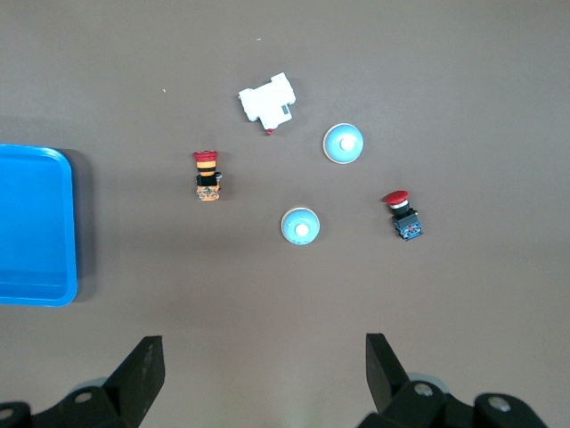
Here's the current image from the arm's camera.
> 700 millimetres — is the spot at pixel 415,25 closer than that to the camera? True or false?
true
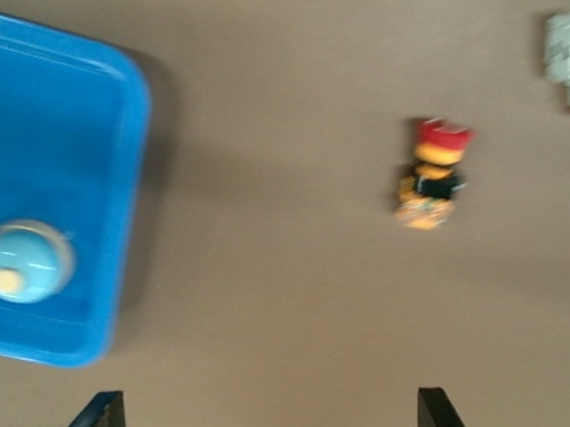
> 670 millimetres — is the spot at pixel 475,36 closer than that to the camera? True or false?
true
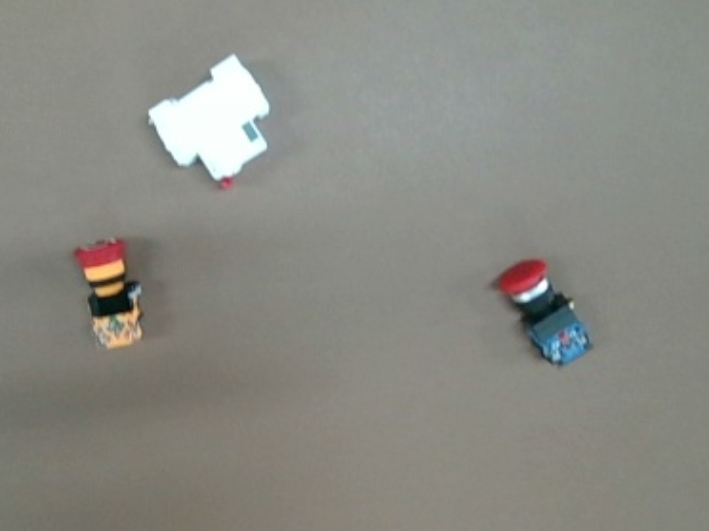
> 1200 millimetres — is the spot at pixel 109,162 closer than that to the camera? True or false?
true
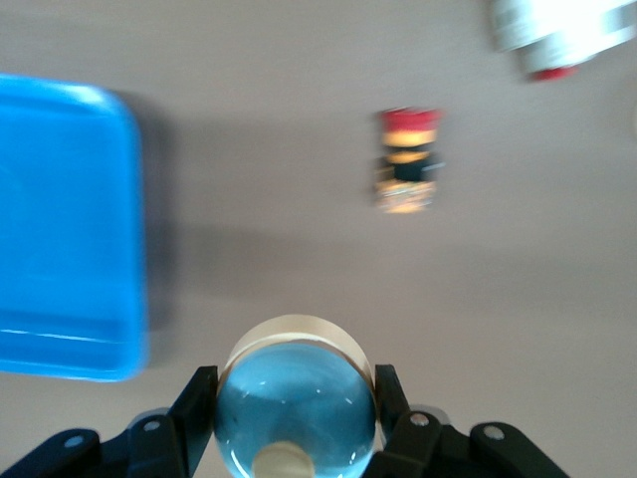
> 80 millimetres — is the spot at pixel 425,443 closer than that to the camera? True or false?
false
